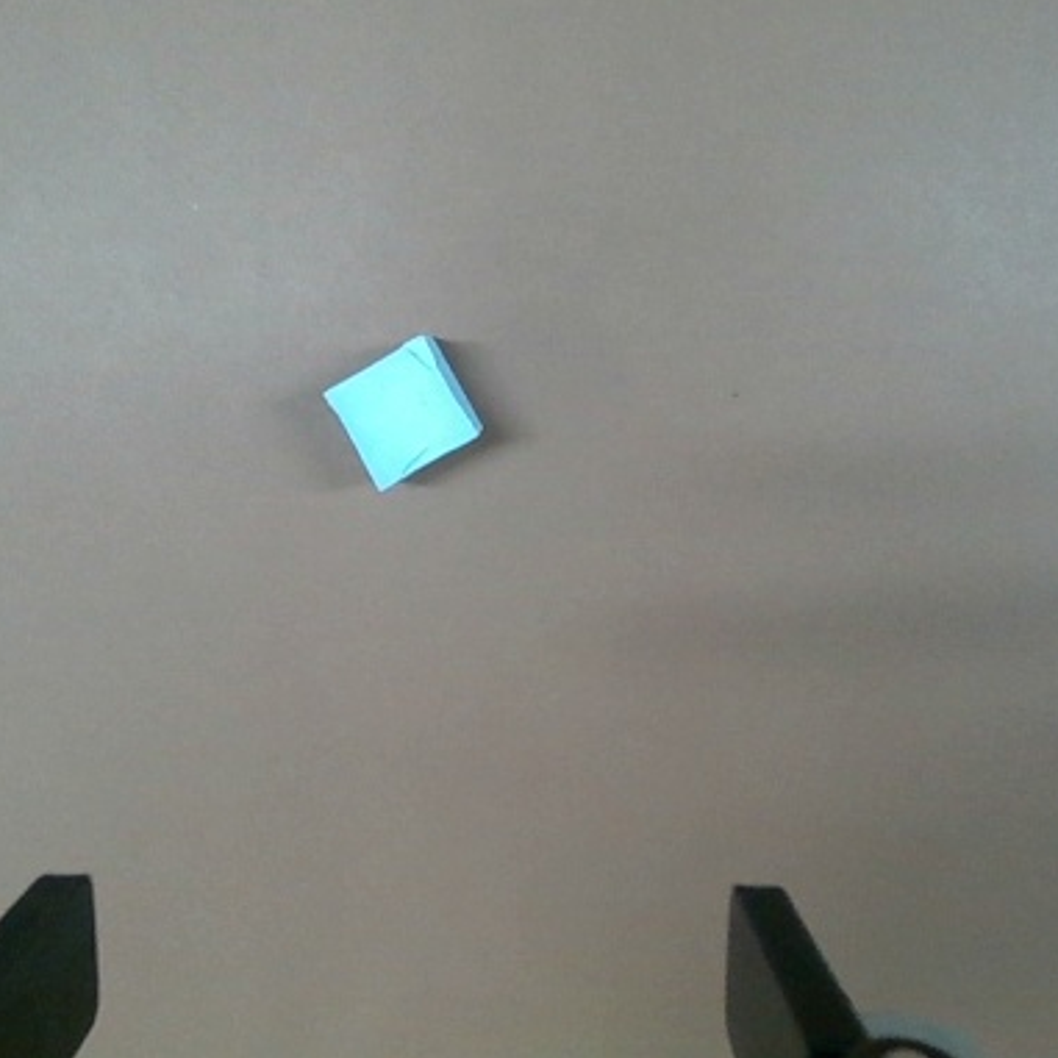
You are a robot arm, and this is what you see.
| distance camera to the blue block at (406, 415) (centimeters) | 56.3 |
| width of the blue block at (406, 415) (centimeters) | 6.2 |
